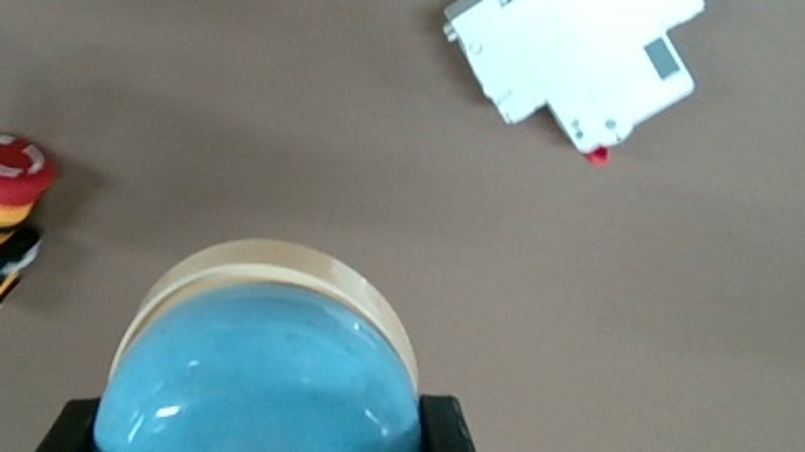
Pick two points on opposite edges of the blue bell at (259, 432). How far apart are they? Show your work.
Actual size ≈ 5.5 cm
Opposite edges: (94, 439), (419, 426)
Size in pixels = √((419 − 94)² + (439 − 426)²) = 325 px
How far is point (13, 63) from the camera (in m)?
0.325
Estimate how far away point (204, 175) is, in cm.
33.2
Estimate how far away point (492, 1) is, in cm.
27.2
